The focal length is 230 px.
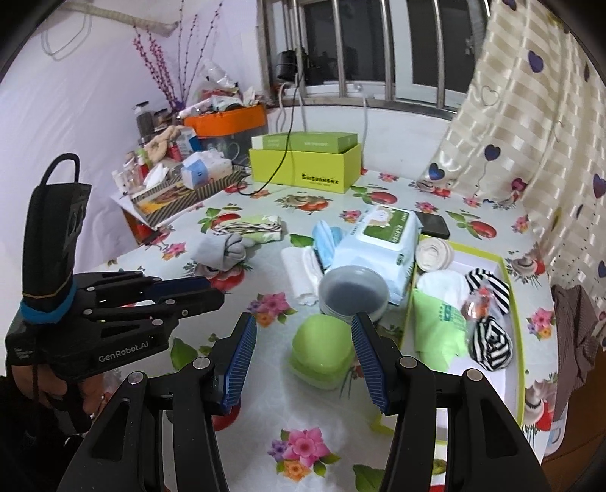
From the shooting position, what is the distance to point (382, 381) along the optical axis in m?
0.070

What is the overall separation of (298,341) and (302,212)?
322 mm

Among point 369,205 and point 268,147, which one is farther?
point 268,147

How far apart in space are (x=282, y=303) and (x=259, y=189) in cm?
38.0

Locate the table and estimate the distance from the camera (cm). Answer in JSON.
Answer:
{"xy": [159, 265], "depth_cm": 36.8}

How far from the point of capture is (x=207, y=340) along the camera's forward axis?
0.249 metres

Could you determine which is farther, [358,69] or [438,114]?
[358,69]

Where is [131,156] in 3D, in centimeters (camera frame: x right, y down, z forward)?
(-81.6, -48.2, 81.2)

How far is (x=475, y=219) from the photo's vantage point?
0.421 m

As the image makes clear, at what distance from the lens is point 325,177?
0.520 meters

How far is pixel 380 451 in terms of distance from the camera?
0.144 meters

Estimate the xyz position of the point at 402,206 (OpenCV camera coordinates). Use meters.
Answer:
(0.221, -0.113, 0.471)

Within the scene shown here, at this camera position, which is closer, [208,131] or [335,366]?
[335,366]

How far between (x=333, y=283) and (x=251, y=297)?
12.3cm

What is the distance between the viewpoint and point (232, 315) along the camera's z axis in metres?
0.278

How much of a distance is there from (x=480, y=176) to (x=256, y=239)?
540 mm

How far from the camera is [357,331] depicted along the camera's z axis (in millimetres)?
110

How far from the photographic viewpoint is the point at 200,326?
26.5 cm
